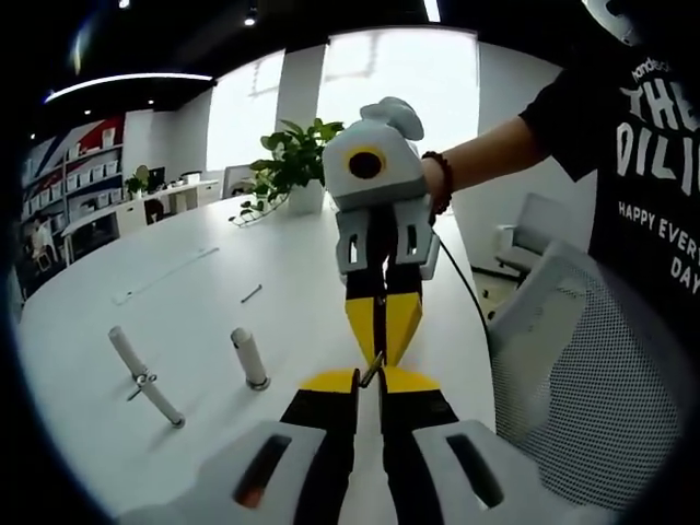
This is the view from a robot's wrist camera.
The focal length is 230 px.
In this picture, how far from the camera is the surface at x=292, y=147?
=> Around 72.7 cm
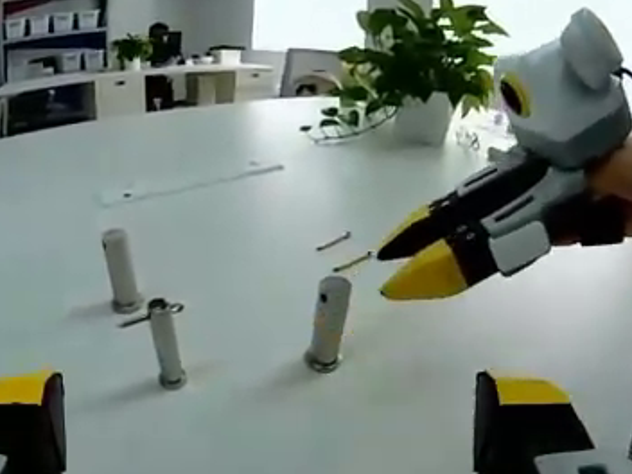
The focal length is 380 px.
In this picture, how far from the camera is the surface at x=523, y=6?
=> Around 184.0 cm
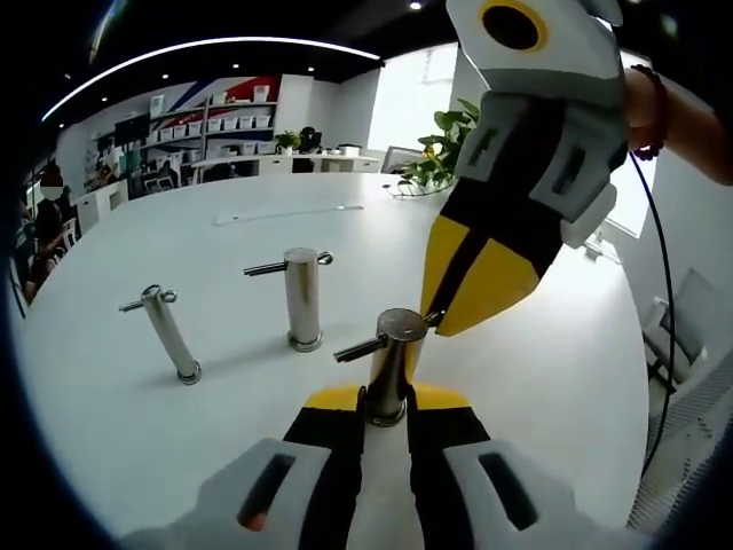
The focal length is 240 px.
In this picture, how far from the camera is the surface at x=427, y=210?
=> Around 55.6 cm
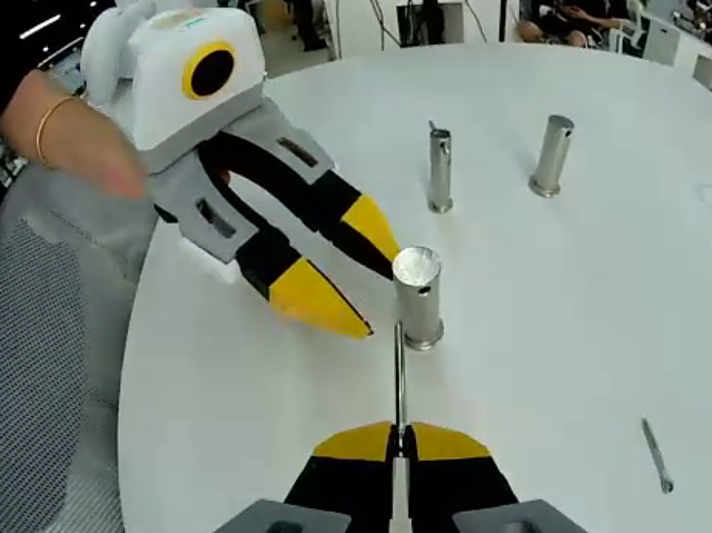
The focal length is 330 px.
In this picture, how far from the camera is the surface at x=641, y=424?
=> Around 11.3 cm
